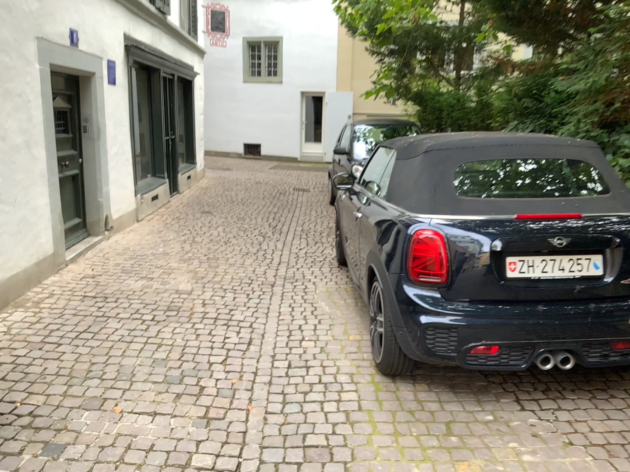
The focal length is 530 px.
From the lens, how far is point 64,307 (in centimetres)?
392

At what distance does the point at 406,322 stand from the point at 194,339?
148 centimetres

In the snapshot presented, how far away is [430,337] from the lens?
2.71m

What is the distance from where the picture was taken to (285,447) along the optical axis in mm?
2424

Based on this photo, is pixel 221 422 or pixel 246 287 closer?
pixel 221 422

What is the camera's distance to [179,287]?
4539 millimetres

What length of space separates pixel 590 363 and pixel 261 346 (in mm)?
1944

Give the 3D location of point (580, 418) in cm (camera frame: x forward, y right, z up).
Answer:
(268, 138, -93)

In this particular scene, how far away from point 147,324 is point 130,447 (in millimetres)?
1414

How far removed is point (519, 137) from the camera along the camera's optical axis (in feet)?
9.77

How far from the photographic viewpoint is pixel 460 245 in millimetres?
2672

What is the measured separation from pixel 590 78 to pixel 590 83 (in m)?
0.04

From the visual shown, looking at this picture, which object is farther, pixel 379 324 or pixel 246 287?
pixel 246 287

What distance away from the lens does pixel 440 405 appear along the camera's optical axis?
279cm

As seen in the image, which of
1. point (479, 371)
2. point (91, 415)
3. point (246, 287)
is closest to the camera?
point (91, 415)

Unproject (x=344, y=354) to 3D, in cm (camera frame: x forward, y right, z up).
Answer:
(340, 22, -76)

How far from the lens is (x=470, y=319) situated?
264 cm

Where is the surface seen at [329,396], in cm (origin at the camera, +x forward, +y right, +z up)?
(288, 11, -87)

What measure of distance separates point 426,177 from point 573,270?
98 cm

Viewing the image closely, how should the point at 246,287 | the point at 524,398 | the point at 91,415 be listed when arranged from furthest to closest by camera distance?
the point at 246,287
the point at 524,398
the point at 91,415

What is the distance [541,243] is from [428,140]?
0.91 metres

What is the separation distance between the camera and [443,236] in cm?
269

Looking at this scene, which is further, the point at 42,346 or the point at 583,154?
the point at 42,346
